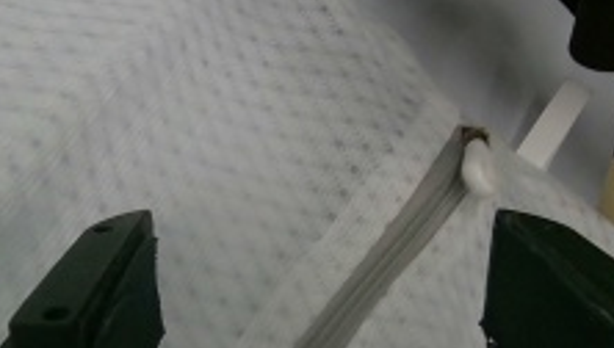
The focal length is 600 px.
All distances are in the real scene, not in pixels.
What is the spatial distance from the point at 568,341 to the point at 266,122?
11.8cm

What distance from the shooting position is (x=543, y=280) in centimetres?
9.0

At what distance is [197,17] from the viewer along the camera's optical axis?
185 mm

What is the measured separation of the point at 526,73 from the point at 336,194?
124mm

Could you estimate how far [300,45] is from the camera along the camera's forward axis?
199 mm

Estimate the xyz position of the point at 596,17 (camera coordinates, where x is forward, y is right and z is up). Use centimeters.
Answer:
(20.0, 9.1, 4.9)

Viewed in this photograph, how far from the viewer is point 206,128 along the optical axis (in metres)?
0.175

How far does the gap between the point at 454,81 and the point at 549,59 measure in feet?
0.214

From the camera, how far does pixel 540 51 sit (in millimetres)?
274

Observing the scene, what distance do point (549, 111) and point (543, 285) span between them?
0.565 ft

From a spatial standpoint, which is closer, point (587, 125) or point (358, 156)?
point (358, 156)

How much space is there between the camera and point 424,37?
0.235 metres

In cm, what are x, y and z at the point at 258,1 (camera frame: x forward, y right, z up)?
(19.8, -1.6, 5.6)

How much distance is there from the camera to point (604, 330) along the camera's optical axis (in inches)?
3.04

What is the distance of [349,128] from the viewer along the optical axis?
0.194 meters

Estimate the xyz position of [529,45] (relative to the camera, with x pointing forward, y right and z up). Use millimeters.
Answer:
(271, 96, 55)

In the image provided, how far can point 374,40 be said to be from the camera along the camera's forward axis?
208mm

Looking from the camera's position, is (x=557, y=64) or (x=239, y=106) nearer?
(x=239, y=106)

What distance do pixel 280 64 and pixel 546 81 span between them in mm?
132
